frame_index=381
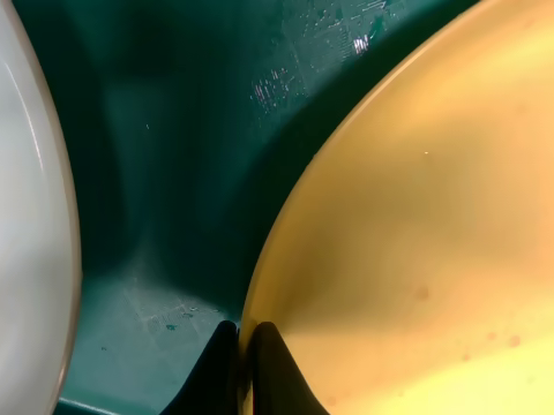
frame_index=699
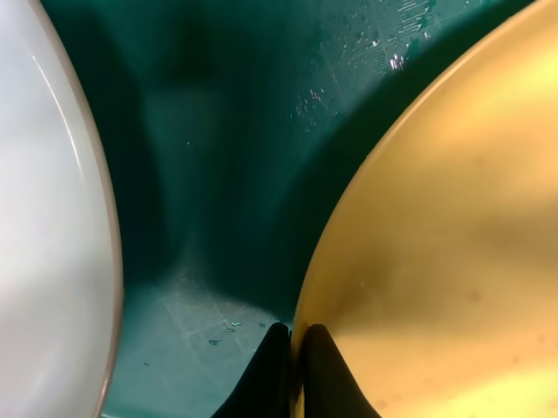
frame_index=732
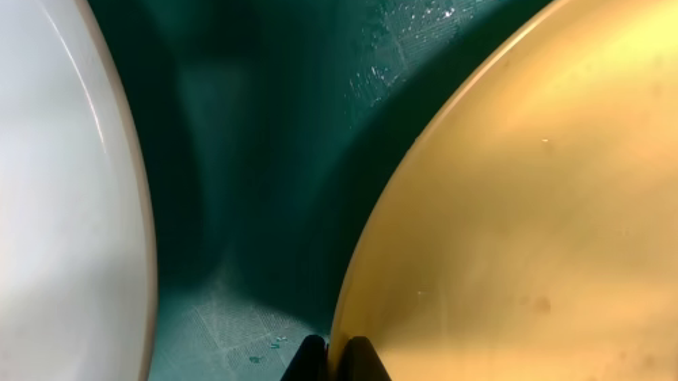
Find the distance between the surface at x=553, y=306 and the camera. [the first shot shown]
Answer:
~10.8 centimetres.
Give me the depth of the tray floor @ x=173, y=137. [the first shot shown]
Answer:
~8.4 centimetres.
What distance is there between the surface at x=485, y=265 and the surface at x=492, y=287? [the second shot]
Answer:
~0.7 centimetres.
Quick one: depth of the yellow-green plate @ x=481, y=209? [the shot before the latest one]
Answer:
~8.9 centimetres.
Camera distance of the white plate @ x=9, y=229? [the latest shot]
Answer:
~8.4 centimetres.
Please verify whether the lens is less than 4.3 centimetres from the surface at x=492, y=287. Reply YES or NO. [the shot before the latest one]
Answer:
NO.
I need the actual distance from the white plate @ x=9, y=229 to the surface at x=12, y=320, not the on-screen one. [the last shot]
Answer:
~2.0 centimetres.
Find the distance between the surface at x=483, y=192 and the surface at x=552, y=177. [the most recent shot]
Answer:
~1.5 centimetres.
